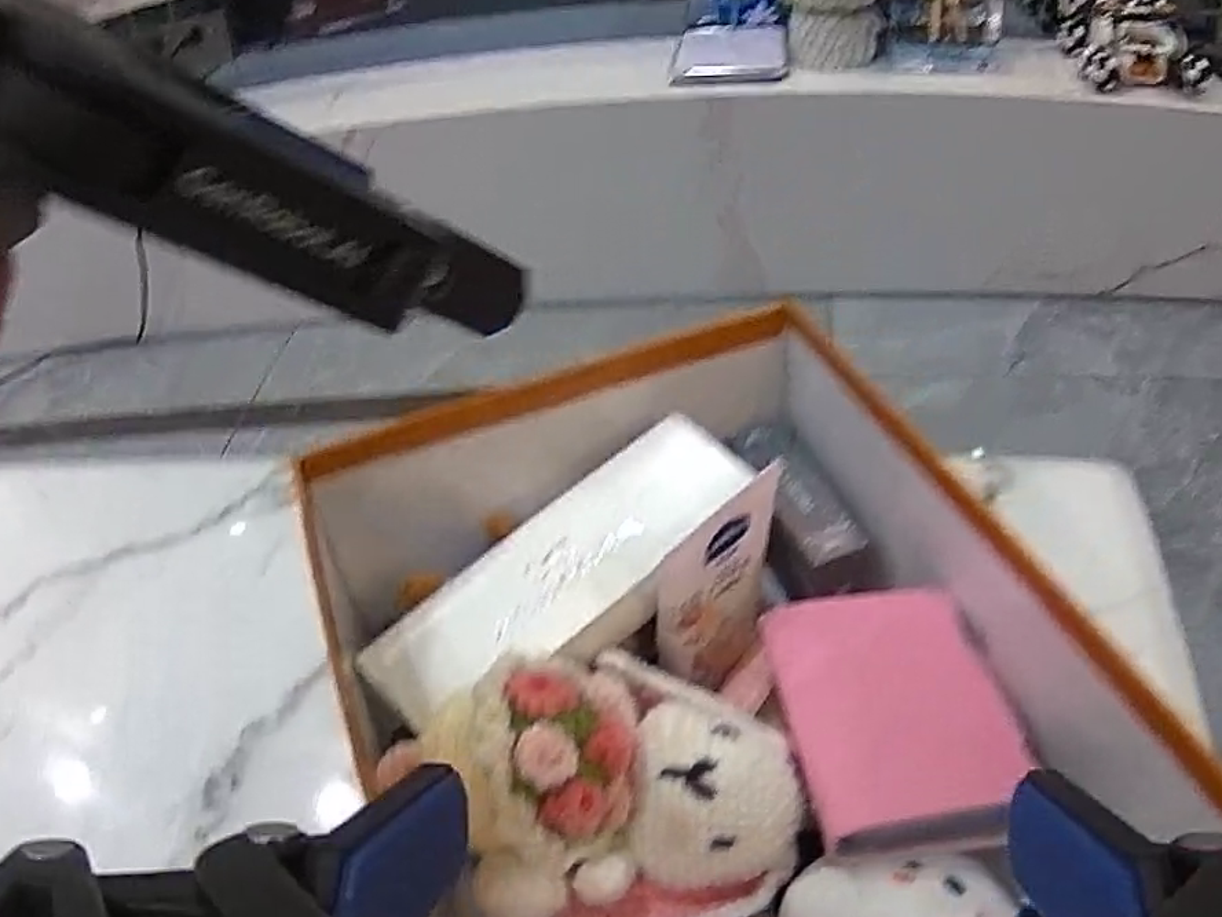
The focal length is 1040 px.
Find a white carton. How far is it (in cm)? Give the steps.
Pixel: (569, 562)
Endpoints: (388, 703), (729, 451)
Apparent size = √((729 - 388)² + (703 - 451)²) = 424 px
Real size ≈ 15.4 cm
Depth = focal length · real size / apparent size = 1040 · 15.4 / 424 = 37.8 cm
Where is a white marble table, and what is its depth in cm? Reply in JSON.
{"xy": [3, 603], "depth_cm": 47.1}
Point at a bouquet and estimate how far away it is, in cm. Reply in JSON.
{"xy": [567, 752], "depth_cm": 26.9}
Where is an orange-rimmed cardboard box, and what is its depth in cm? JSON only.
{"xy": [541, 404], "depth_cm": 39.6}
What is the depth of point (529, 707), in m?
0.273
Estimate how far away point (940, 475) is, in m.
0.346
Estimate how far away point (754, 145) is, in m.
1.257
